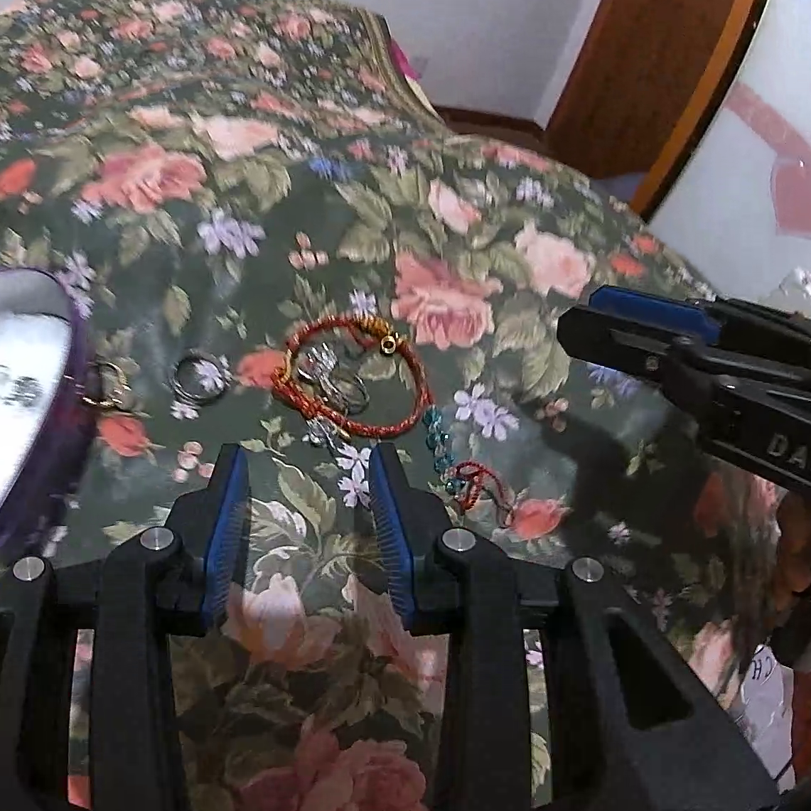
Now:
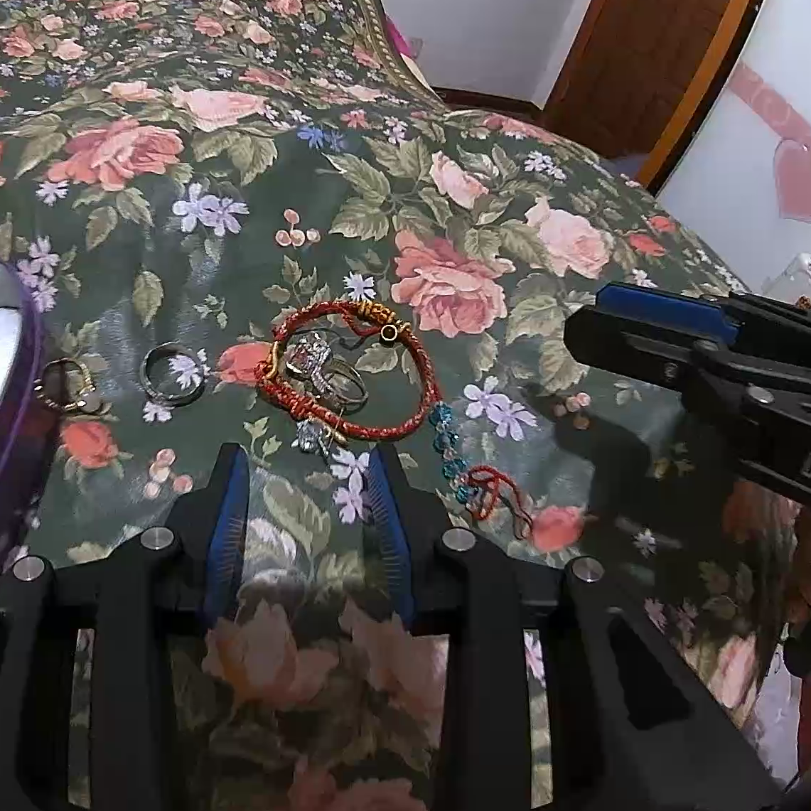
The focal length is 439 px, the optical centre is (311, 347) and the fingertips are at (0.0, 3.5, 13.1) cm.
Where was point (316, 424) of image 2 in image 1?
[324, 422]
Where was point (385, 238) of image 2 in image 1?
[386, 261]
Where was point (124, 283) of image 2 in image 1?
[155, 297]
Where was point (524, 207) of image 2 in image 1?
[514, 231]
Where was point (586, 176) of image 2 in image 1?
[573, 201]
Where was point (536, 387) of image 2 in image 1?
[520, 393]
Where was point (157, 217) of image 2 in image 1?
[184, 239]
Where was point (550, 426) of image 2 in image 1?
[533, 428]
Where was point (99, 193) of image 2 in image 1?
[131, 215]
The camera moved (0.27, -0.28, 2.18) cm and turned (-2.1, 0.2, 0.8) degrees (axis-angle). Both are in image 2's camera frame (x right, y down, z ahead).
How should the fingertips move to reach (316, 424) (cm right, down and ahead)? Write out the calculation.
In image 1: (324, 422)
Lens distortion: small
Without the rotation = (324, 422) rotated by (2.1, -0.2, -0.8) degrees = (323, 405)
Shift in y = 405 - 424 = -19 px
Pixels from centre = 405 - 347 = 58 px
Depth = (focal length × move down - pixels from centre × move ahead) / shift = (439 × (-0.28) - 58 × 2.18) / (-19) = (-122.92 - 126.44) / (-19) = -249.36 / (-19) = 13.1 cm
Right of the camera = (x - centre x) × depth / focal length = (316 - 311) × 13.1 / 439 = 0.1 cm
Down from the camera = (y - centre y) × depth / focal length = (424 - 347) × 13.1 / 439 = 2.3 cm
Offset = (right, down, depth) - fingertips = (0.1, 2.3, 13.1) - (0.0, 3.5, 13.1) = (0.1, -1.2, 0.0) cm
Would the fingertips close on that exact spot? maybe
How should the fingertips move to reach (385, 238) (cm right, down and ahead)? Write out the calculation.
In image 1: (386, 261)
Lens distortion: small
Without the rotation = (386, 261) rotated by (2.1, -0.2, -0.8) degrees = (384, 243)
Shift in y = 243 - 238 = 5 px, too small to triangulate
Depth ≈ 18.4 cm
Right of the camera ≈ 3.2 cm
Down from the camera ≈ -4.7 cm
Offset = (right, down, depth) - fingertips = (3.2, -4.7, 18.4) - (0.0, 3.5, 13.1) = (3.2, -8.2, 5.3) cm
Would the fingertips close on that exact spot? no
